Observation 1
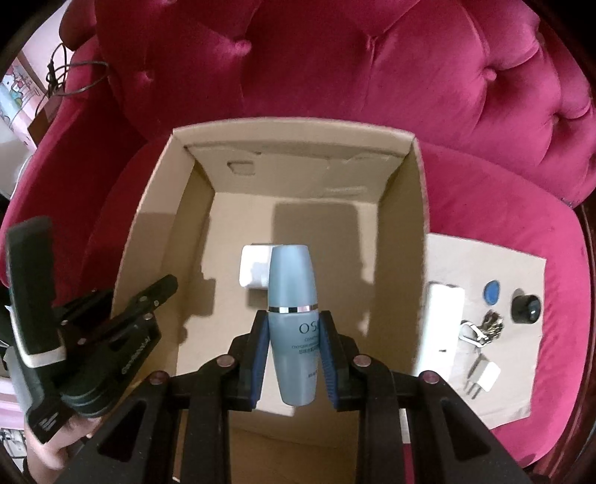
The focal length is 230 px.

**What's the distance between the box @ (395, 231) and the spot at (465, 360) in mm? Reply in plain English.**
My estimate is 175 mm.

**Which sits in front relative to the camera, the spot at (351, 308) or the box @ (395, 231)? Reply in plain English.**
Going with the box @ (395, 231).

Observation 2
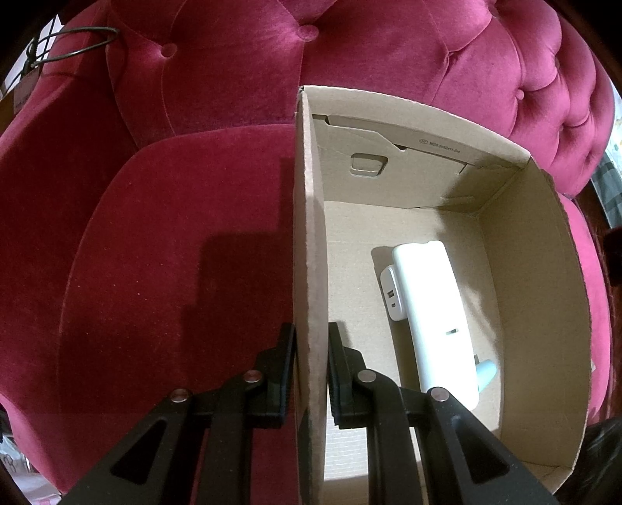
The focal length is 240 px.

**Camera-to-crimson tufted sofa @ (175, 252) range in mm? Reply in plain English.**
Around 198 mm.

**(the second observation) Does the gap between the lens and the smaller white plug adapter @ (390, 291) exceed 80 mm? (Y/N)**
Y.

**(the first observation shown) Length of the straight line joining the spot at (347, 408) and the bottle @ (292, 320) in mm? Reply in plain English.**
Roughly 51 mm.

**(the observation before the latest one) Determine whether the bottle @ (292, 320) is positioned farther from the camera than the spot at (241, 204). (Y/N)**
N.

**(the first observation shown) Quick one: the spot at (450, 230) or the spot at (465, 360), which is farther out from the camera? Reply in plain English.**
The spot at (450, 230) is further.

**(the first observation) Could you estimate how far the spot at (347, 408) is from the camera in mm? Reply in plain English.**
The depth is 63 mm.

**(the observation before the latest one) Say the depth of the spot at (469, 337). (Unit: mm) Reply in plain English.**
It's about 191 mm away.

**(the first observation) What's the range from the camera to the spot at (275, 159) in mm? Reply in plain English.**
Somewhere near 199 mm.

